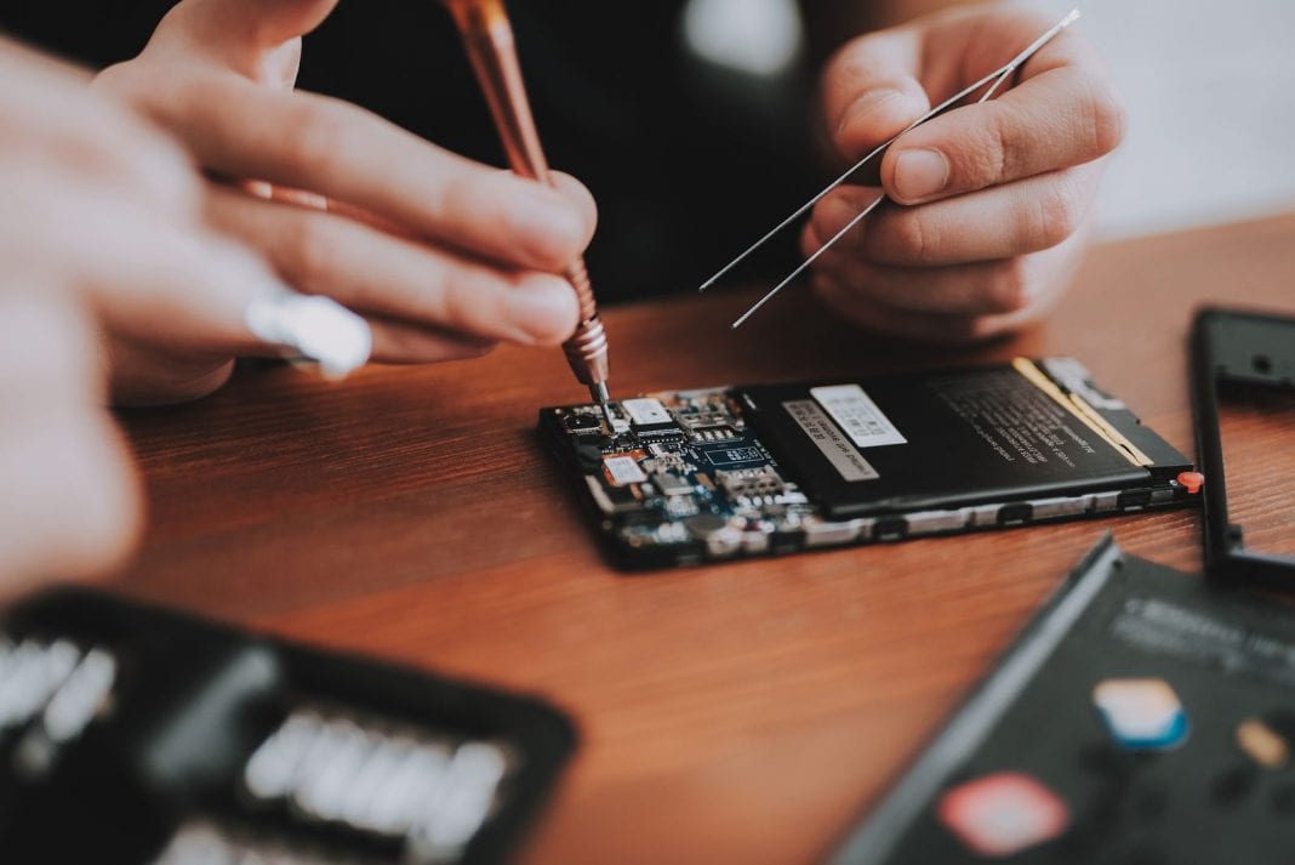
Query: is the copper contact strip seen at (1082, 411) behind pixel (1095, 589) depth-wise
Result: Yes
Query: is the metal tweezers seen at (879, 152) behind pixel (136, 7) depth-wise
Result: No
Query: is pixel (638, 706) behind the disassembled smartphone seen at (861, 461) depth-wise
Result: No
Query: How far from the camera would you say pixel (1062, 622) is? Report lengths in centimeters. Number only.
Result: 25.8
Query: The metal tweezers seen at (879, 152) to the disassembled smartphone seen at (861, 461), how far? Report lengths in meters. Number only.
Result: 0.073
